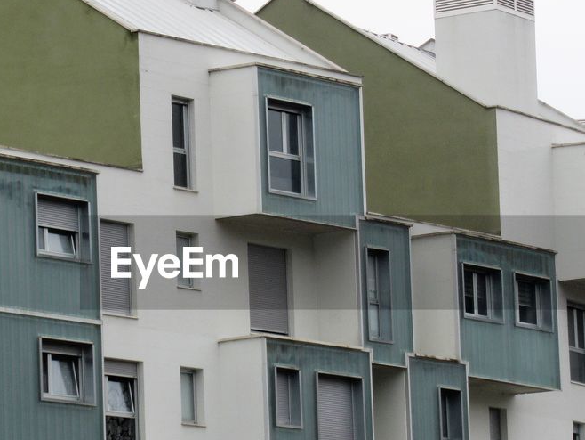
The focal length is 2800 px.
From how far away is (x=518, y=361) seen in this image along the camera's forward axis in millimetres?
74050

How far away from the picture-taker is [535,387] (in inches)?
2923

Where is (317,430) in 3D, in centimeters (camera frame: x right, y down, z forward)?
(61, 503, 6682)

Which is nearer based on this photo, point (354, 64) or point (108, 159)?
point (108, 159)

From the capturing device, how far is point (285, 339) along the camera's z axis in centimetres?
6647

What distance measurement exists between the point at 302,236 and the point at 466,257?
208 inches

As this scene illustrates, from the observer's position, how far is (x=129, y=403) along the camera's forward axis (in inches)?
2523

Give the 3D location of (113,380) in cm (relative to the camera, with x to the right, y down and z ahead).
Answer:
(-410, 367, 6387)

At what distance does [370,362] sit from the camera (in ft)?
225

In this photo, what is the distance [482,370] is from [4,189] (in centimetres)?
1679

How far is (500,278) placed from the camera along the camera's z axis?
74013mm

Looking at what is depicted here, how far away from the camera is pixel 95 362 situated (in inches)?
2447

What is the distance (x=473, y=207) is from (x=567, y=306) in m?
4.47

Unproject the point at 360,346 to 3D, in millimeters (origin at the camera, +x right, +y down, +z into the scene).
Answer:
(1679, 3127, 69056)

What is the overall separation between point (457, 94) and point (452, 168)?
6.62ft

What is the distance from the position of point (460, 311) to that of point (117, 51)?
1232cm

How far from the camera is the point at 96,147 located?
6628 centimetres

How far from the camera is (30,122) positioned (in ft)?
222

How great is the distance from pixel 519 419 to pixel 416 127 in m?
8.50
